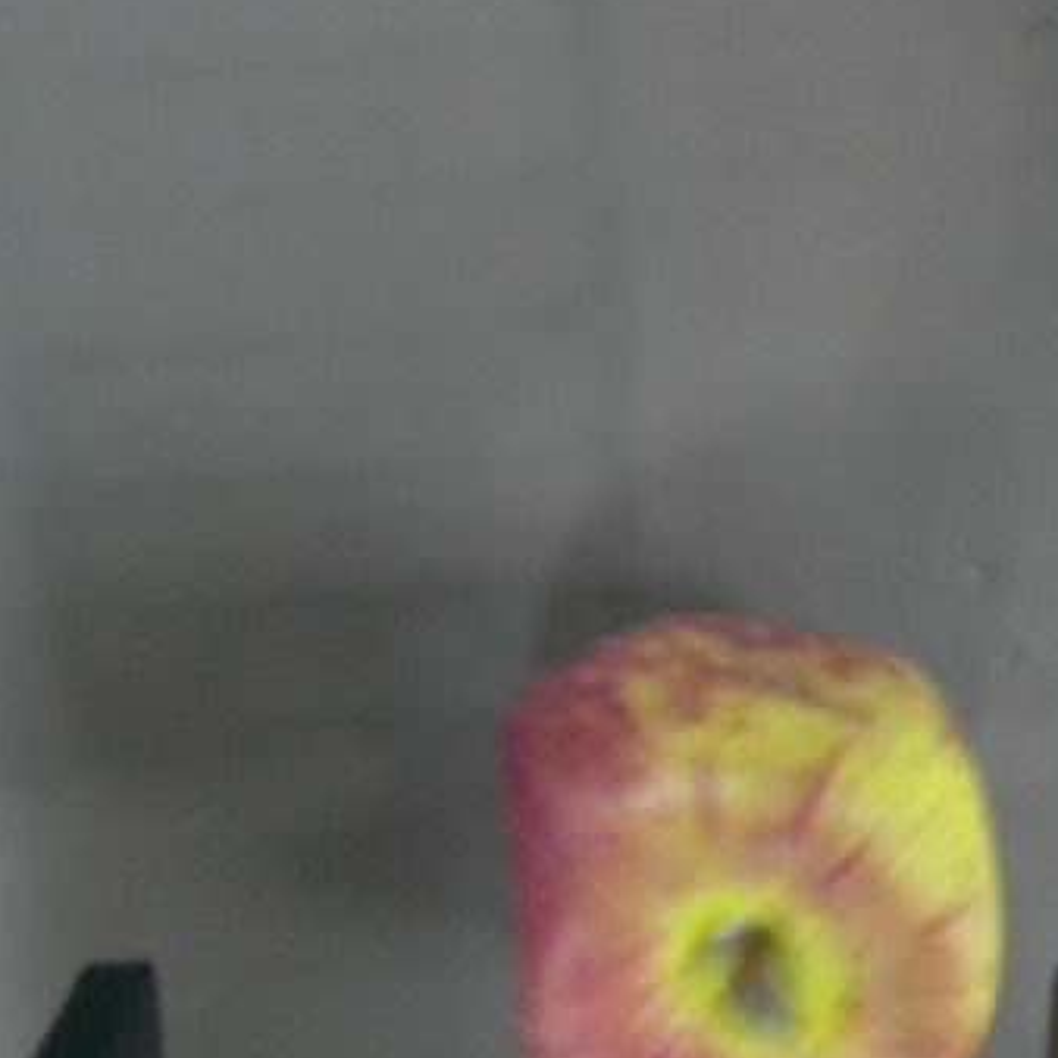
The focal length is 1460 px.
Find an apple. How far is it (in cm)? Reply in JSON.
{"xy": [746, 812], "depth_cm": 12.8}
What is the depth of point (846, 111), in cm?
17.4
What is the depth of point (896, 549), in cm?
18.7
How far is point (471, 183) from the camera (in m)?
0.176
